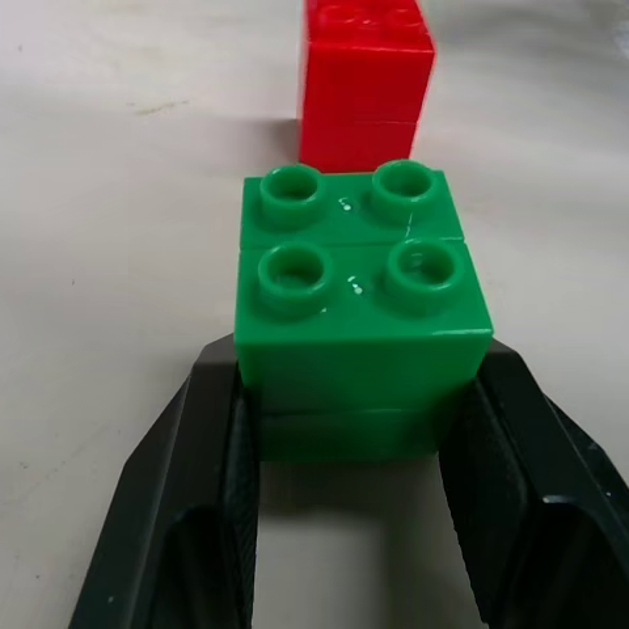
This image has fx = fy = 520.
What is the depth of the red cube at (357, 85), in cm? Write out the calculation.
Physical span ~ 2.9 cm
Endpoints: (303, 84), (426, 88)
Apparent span = sqrt((426 - 303)**2 + (88 - 84)**2) = 123 px
Distance = focal length * physical span / apparent span = 520 * 2.9 / 123 = 12.3 cm
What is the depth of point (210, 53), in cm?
17.9
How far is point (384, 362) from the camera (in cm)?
7.0
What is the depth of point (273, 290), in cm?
6.8
